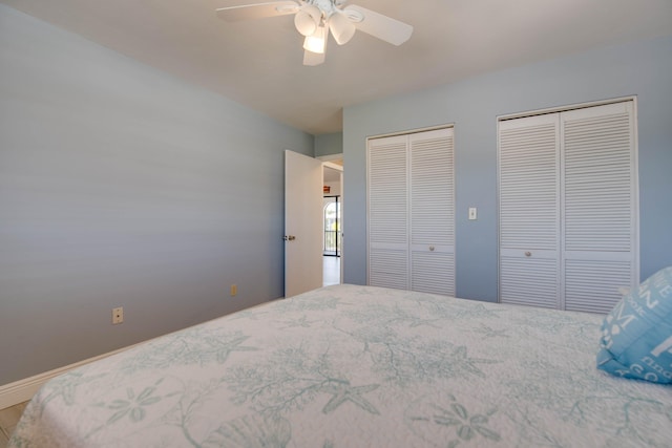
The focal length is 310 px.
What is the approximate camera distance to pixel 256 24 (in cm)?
198

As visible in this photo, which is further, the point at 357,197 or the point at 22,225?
the point at 357,197

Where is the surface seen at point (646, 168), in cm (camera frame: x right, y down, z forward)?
(220, -39, 218)

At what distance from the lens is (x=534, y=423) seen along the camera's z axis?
638mm

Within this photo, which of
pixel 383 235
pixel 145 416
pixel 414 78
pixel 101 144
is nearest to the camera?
pixel 145 416

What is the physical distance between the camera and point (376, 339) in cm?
111

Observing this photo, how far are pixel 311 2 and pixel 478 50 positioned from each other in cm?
145

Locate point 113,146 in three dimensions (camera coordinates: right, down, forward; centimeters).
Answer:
(-165, -58, 228)

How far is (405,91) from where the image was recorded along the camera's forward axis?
3.03 m

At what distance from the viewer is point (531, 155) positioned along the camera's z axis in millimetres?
2578

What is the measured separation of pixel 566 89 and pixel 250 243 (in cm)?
321

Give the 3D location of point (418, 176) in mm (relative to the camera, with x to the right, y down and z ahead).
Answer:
(827, -474, 3086)

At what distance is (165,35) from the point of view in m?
2.10

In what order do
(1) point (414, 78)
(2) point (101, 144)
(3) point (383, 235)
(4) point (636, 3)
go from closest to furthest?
1. (4) point (636, 3)
2. (2) point (101, 144)
3. (1) point (414, 78)
4. (3) point (383, 235)

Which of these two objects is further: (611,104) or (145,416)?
(611,104)

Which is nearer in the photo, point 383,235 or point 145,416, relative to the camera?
point 145,416

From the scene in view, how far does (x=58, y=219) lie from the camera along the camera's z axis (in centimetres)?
200

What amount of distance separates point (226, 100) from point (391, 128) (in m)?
1.71

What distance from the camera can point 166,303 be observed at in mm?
2629

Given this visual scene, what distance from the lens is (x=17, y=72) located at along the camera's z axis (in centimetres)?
185

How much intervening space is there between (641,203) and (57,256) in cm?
401

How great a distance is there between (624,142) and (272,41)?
2670 millimetres

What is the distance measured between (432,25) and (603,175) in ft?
5.61
